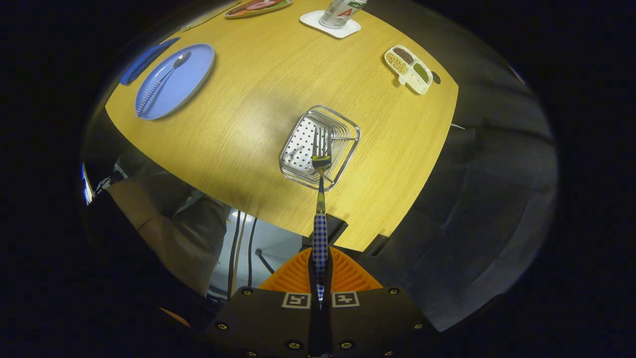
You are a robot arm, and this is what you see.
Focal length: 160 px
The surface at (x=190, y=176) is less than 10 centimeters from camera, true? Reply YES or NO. NO
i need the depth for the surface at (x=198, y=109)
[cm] ~19.4 centimeters
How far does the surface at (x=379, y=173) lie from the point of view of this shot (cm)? ~32.3 centimeters
